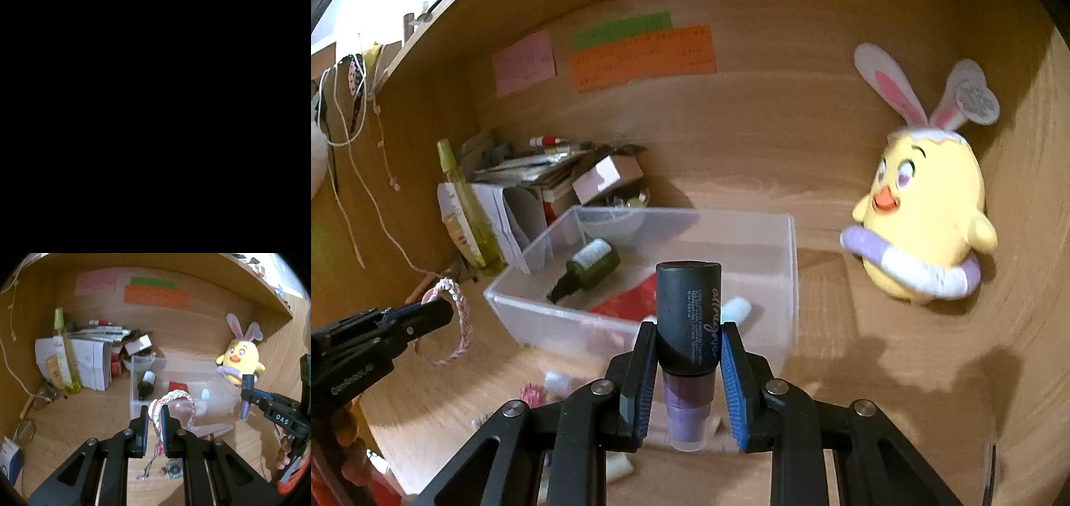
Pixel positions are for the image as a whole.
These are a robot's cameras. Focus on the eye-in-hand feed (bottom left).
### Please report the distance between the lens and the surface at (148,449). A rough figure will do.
roughly 19 centimetres

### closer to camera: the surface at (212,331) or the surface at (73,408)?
the surface at (73,408)

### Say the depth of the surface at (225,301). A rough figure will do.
roughly 32 centimetres

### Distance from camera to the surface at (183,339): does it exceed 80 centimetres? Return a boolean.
false

